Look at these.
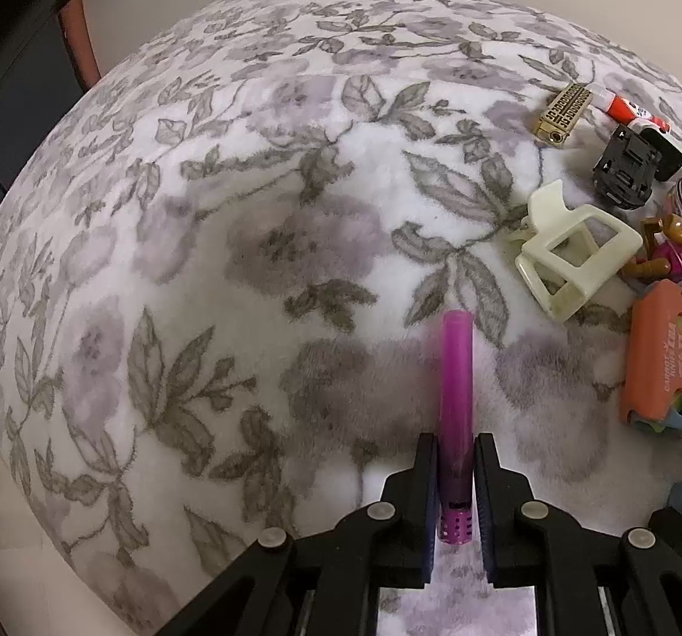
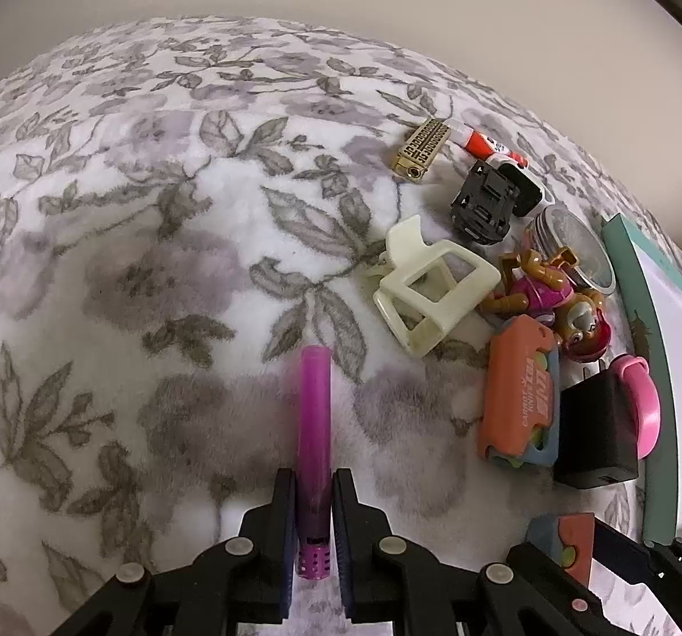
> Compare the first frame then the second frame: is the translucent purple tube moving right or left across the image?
left
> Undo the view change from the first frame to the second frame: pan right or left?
left
